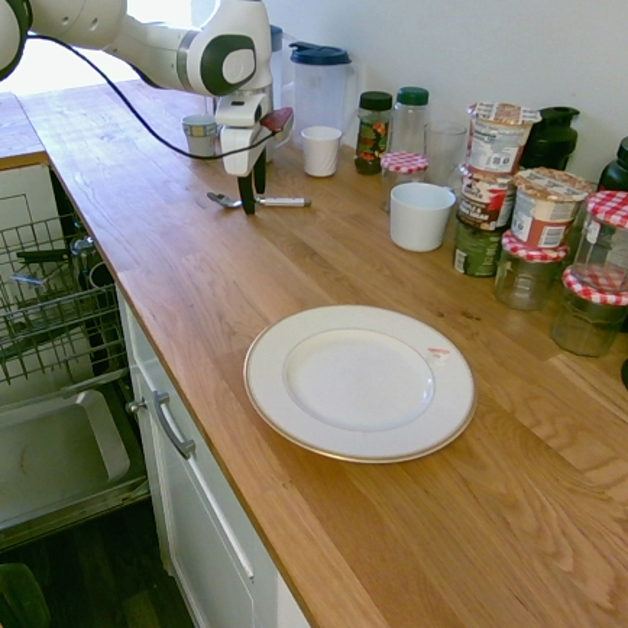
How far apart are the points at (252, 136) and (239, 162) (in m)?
0.065
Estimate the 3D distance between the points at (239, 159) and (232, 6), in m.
0.220
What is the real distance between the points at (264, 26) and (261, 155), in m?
0.240
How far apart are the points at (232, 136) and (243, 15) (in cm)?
17.4
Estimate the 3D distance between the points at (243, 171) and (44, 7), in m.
0.397
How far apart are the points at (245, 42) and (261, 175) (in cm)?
28.7
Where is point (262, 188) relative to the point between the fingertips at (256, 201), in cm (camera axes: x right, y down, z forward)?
1.0, -2.9, 2.7
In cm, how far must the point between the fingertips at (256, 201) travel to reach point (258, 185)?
4.3
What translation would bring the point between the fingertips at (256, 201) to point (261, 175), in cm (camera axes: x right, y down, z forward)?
0.8, -5.1, 1.1
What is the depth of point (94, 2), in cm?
59.8
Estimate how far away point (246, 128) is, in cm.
88.0
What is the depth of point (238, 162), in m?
0.894
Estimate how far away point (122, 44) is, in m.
0.785
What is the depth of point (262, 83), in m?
0.886
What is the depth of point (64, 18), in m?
0.588
